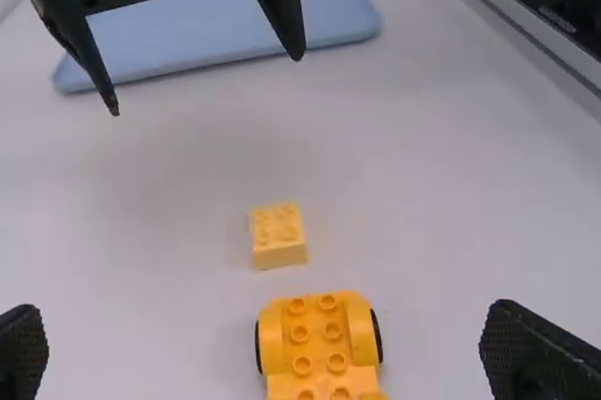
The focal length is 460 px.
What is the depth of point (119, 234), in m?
0.331
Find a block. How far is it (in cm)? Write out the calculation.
Position in the image: (278, 235)
Opposite edges: (275, 205), (280, 267)
Size in pixels = sqrt((280 - 275)^2 + (267 - 205)^2) = 62 px
Actual size: about 4.0 cm
Distance from the camera = focal length * actual size / size in pixels = 460 * 4.0 / 62 = 29.7 cm
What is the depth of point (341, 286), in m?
0.269
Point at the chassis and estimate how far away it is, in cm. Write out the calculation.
Position in the image: (327, 369)
Opposite edges: (259, 364), (380, 364)
Size in pixels = 380 - 259 = 121 px
Actual size: about 5.7 cm
Distance from the camera = focal length * actual size / size in pixels = 460 * 5.7 / 121 = 21.7 cm
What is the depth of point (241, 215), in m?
0.326
